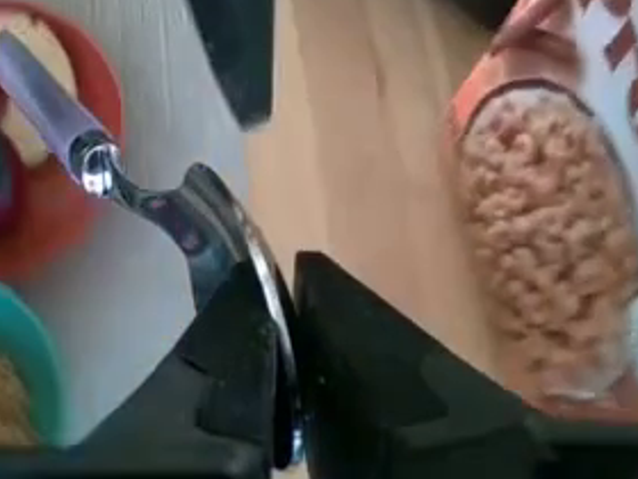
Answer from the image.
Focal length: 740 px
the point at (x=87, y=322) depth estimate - 0.42 m
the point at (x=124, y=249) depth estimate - 0.44 m
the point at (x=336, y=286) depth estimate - 0.09 m
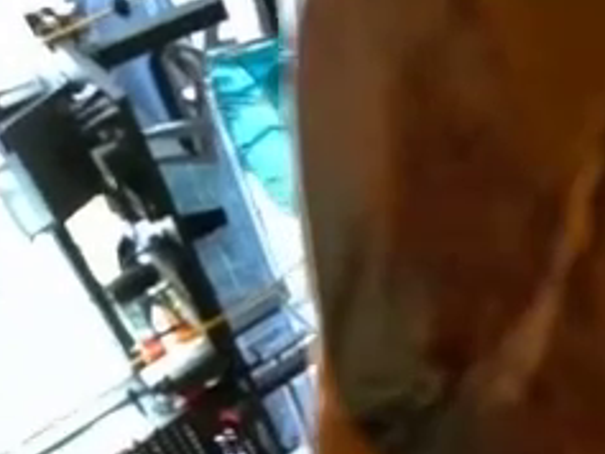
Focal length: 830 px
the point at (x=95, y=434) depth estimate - 4.12 m
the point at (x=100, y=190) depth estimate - 2.33 m
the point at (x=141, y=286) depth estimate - 2.58 m
